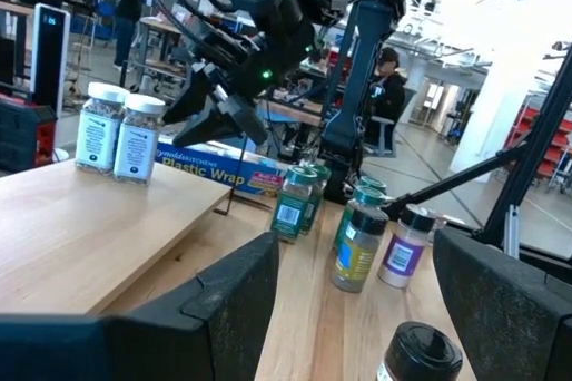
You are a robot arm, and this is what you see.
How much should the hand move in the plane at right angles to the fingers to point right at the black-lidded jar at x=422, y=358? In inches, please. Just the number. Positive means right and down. (2.1, 4.7)
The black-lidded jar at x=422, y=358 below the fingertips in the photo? yes
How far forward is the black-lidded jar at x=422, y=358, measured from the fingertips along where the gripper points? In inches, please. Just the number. 2.8
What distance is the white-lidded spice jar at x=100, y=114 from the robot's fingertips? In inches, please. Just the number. 17.3
